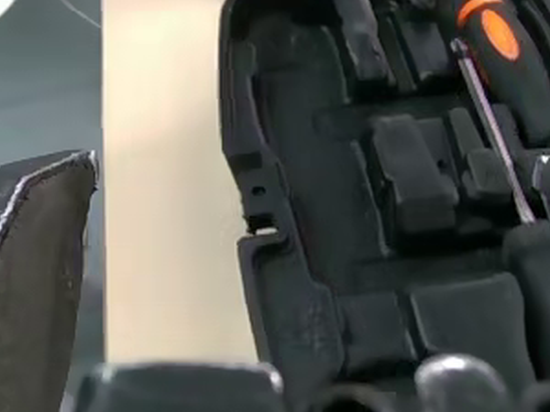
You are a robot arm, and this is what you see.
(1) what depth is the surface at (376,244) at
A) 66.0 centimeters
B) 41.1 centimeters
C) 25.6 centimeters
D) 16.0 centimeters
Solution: C
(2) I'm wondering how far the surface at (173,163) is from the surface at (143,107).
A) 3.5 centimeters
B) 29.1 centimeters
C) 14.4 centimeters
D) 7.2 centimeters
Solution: A
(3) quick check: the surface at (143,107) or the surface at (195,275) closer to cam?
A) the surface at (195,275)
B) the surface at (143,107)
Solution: A
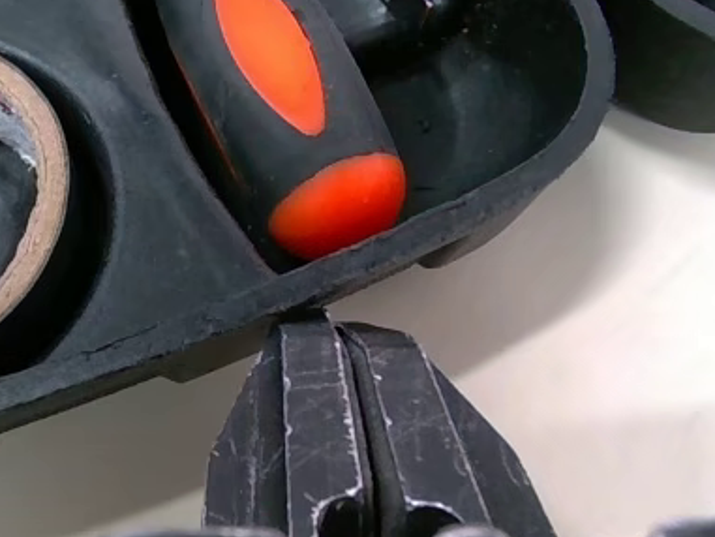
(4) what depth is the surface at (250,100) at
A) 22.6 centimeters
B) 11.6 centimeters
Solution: B
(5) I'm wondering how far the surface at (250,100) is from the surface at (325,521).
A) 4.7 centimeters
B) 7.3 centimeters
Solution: B
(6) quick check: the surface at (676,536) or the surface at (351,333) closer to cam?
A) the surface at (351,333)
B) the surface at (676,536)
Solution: B
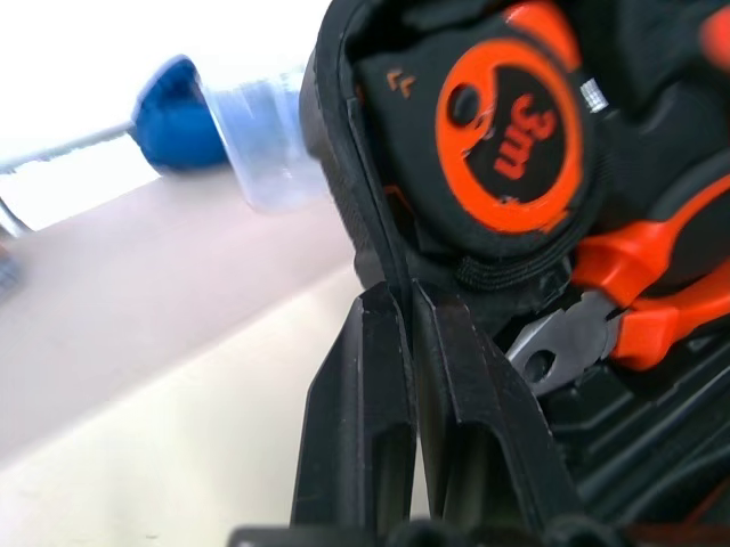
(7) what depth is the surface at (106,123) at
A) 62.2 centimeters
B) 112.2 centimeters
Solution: A
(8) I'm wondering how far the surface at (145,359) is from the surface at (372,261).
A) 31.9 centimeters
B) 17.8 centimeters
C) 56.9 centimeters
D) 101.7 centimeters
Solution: B
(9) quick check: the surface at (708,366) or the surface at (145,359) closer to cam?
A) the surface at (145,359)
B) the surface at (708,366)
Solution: B
